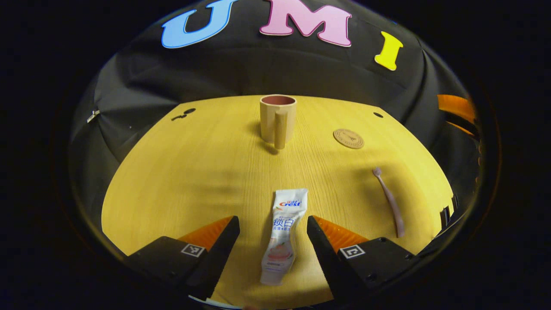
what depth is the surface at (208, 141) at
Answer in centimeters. 31.1
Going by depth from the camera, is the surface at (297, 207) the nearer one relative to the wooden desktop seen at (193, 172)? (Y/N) Y
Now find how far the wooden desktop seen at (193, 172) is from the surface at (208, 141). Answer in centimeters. 10.9
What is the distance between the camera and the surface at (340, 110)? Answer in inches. 18.7
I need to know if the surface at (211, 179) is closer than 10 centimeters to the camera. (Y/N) N
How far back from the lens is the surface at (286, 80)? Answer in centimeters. 47.5
